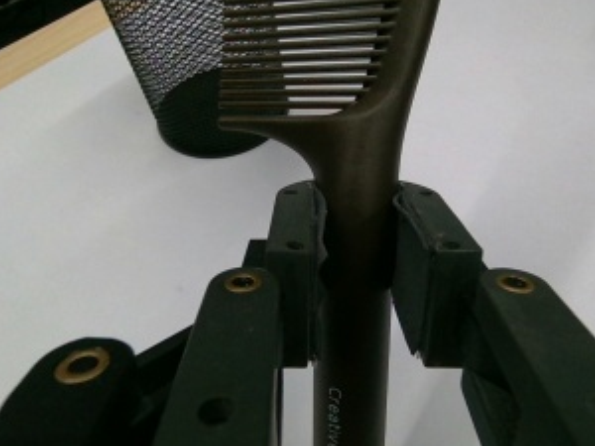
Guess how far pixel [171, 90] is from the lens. 8.7 inches.
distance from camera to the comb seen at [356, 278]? 3.9 inches.
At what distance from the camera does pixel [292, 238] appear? 3.2 inches.
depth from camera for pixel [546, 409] 1.9 inches.
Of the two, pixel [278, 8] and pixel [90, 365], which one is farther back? Pixel [278, 8].
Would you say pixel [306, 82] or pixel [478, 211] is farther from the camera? Pixel [478, 211].
